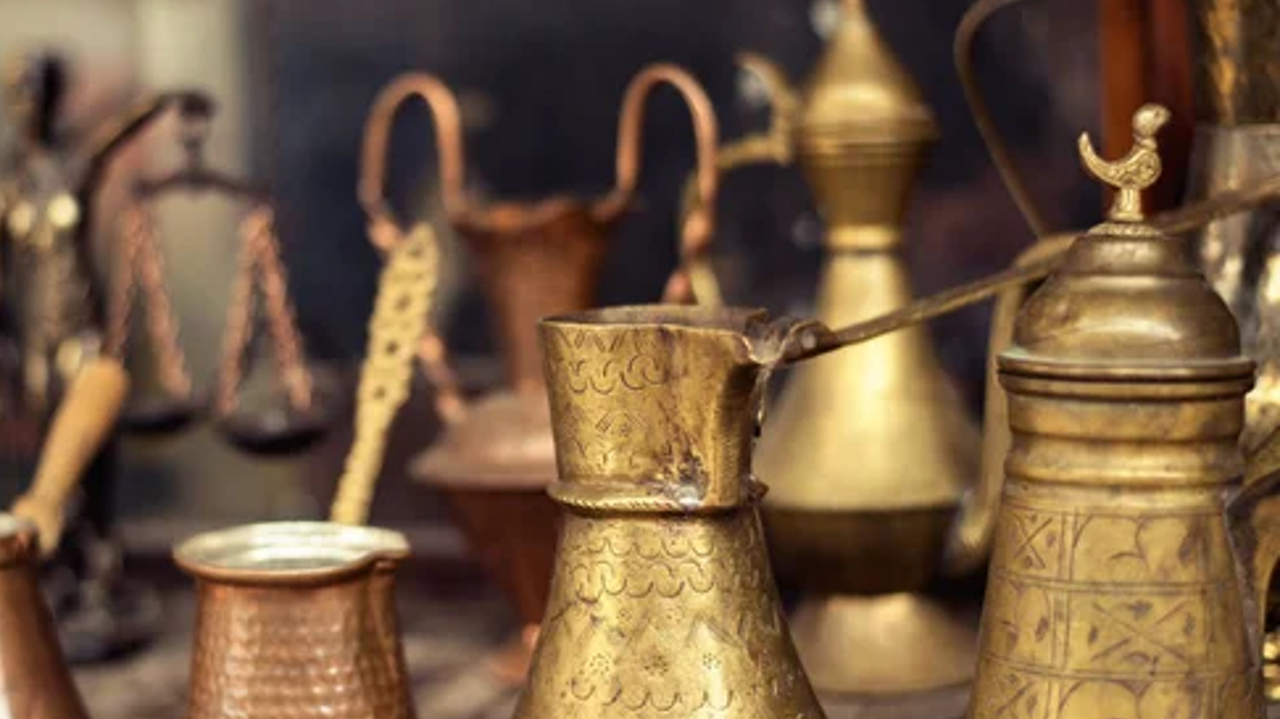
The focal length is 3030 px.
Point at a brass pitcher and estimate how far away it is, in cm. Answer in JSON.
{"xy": [865, 401], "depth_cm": 113.8}
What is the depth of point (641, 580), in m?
0.976
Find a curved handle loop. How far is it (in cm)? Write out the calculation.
Pixel: (388, 217)
Endpoints: (404, 75), (443, 422)
Span in the image = √((443 − 404)² + (422 − 75)²) = 349 px
Actual span ≈ 14.1 cm
Distance from the camera = focal length × actual span ÷ span in the image = 3030 × 14.1 ÷ 349 = 122.4 cm
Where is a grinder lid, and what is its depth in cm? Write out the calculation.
Pixel: (1128, 291)
Endpoints: (1125, 377), (1144, 106)
Span in the image = √((1144 − 1125)² + (377 − 106)²) = 272 px
Actual span ≈ 8.4 cm
Distance from the camera = focal length × actual span ÷ span in the image = 3030 × 8.4 ÷ 272 = 93.6 cm
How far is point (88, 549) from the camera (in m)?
1.283
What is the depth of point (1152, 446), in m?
0.927
